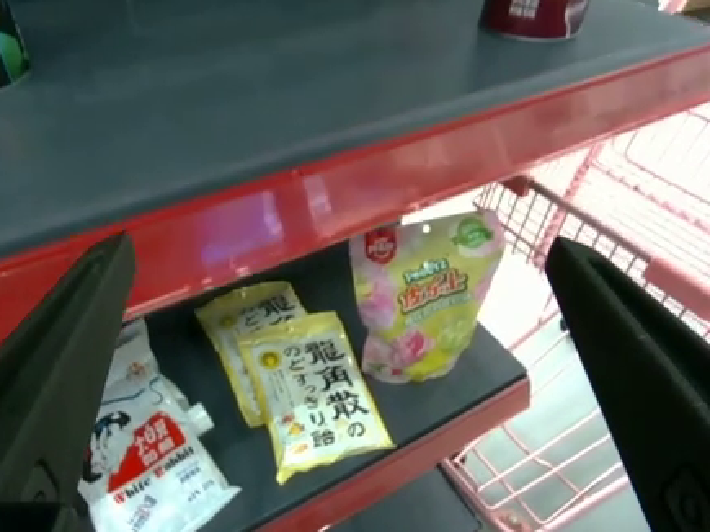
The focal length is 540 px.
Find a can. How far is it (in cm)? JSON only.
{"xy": [536, 4], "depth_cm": 32.8}
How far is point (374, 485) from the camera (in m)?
0.59
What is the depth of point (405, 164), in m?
0.27
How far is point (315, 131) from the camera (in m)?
0.26
